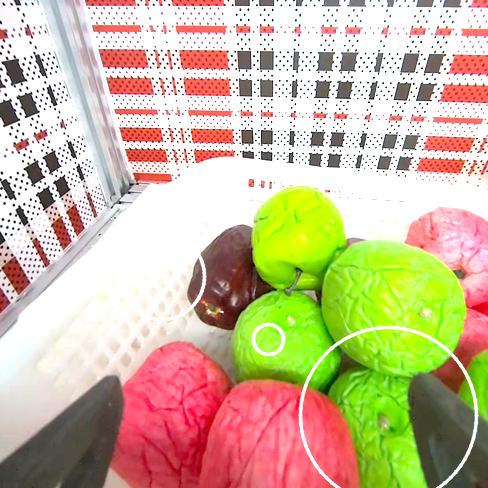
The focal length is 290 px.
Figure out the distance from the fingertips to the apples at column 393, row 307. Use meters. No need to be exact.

Around 0.08m, I'd say.

